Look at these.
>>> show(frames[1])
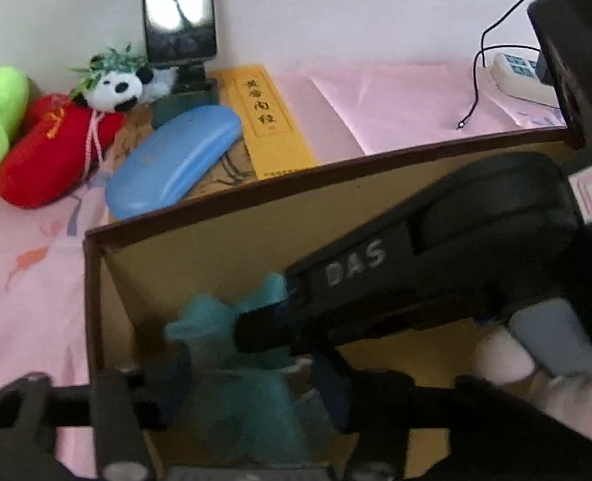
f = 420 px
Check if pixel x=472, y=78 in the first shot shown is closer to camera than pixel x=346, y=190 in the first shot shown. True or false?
false
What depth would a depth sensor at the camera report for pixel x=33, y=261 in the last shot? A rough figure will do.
0.30 m
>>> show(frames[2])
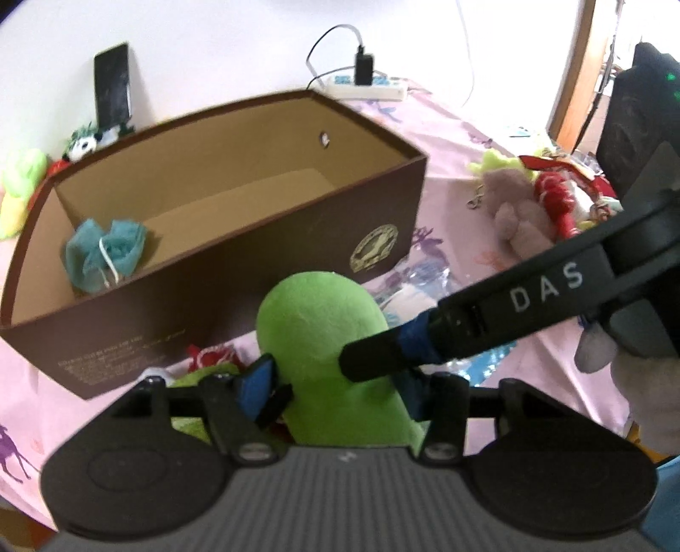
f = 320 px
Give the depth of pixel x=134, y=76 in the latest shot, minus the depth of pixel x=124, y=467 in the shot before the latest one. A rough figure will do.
0.34 m
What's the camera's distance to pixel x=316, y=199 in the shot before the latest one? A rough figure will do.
0.21 m
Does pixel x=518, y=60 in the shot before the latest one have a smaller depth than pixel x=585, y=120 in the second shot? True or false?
true
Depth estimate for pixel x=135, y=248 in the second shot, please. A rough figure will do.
0.25 m
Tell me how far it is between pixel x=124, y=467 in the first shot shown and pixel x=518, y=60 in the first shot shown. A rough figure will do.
0.67 m
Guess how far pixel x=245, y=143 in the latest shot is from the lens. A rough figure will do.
0.32 m
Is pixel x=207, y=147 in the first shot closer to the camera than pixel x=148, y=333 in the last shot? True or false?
false
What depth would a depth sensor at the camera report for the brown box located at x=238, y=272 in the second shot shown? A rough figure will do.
0.17 m
